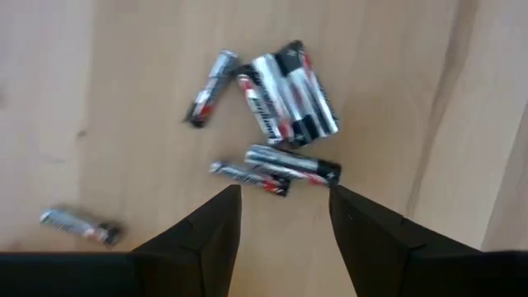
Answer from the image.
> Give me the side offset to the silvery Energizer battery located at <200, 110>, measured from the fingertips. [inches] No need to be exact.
2 to the left
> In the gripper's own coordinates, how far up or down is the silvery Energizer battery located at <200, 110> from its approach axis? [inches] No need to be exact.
1 up
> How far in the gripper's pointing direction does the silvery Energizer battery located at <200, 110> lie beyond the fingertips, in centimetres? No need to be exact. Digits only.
5
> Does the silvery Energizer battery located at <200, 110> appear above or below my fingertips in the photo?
above
